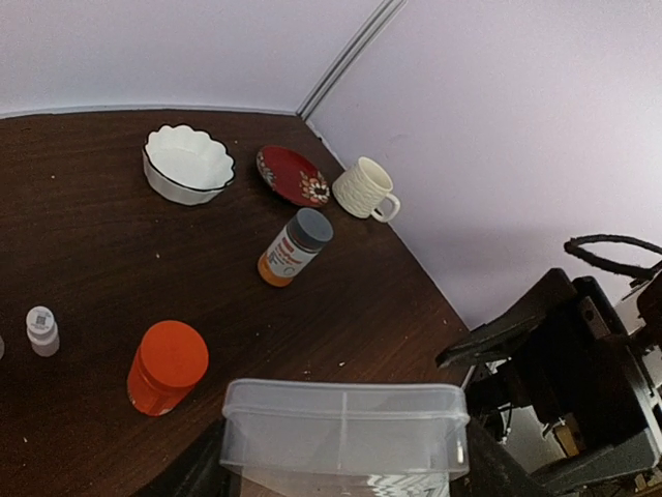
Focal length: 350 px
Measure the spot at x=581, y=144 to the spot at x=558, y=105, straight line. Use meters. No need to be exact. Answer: The 3D distance between the spot at x=581, y=144 and the spot at x=558, y=105 comes to 0.09 metres.
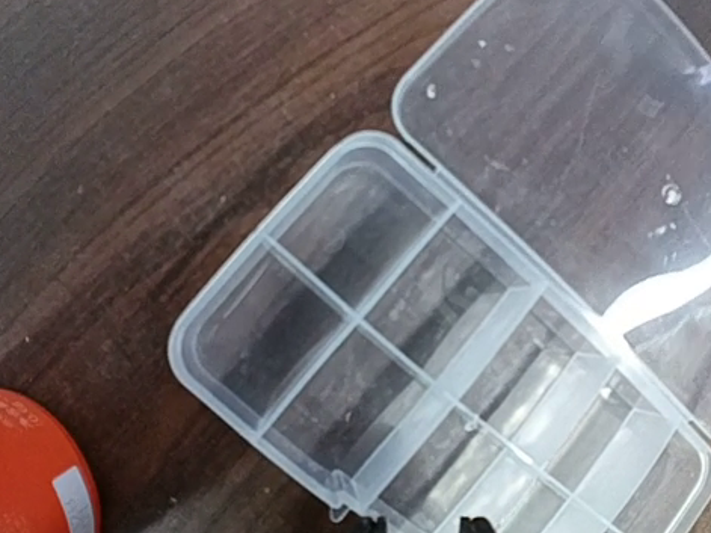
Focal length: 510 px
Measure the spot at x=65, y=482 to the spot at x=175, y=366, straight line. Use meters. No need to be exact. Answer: The 3D distance between the spot at x=65, y=482 and the spot at x=175, y=366 comes to 0.04 metres.
